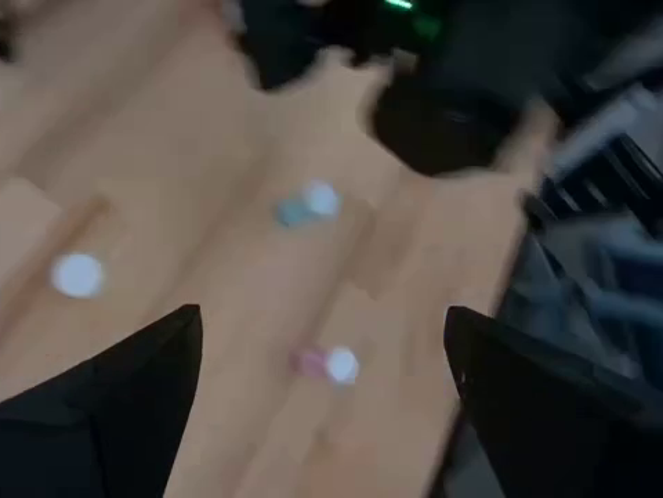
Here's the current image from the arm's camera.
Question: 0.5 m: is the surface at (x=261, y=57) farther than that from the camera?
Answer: no

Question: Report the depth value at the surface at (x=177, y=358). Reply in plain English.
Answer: The camera is 0.085 m from the surface at (x=177, y=358).

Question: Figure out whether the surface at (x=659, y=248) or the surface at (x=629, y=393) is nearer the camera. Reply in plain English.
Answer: Looks like the surface at (x=629, y=393).

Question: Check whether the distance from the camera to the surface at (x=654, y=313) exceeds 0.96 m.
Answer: yes

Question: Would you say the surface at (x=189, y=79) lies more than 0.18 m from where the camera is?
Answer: yes

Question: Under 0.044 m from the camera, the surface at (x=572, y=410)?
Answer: no

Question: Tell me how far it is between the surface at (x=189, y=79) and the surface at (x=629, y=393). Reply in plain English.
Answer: My estimate is 0.389 m.

